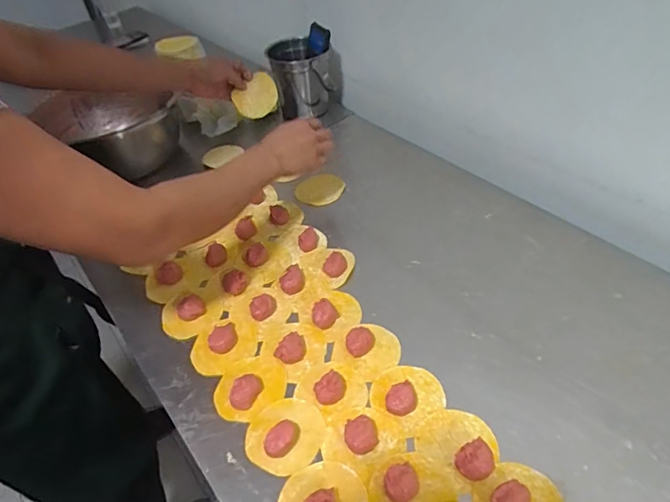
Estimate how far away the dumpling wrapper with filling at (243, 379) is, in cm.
55.7
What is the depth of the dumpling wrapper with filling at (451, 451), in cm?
48.5
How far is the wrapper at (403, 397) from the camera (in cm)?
53.0
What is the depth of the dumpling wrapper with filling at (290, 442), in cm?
51.0
